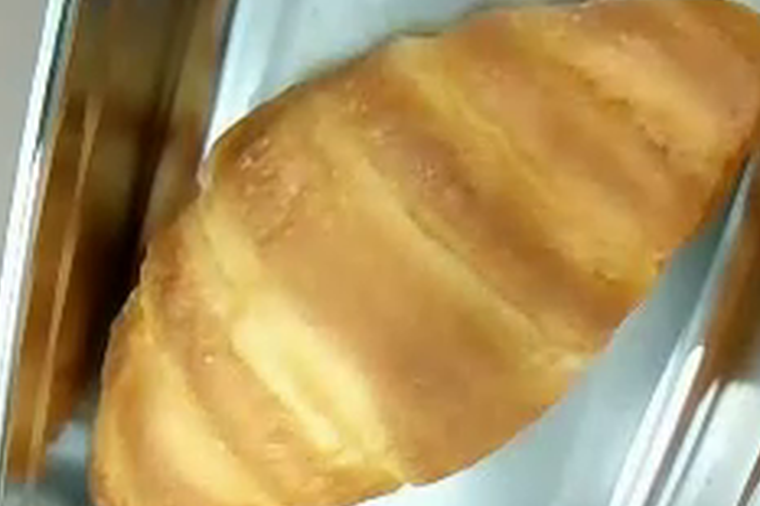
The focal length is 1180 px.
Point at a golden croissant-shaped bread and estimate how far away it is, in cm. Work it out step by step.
Pixel: (406, 253)
Opposite edges: (338, 70), (512, 432)
Size in pixels = √((512 − 338)² + (432 − 70)²) = 402 px
Real size ≈ 6.3 cm
Distance from the camera = focal length × real size / size in pixels = 1180 × 6.3 / 402 = 18.5 cm
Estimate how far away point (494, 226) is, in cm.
17.5
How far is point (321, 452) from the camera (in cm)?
18.6
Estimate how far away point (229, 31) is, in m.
0.209
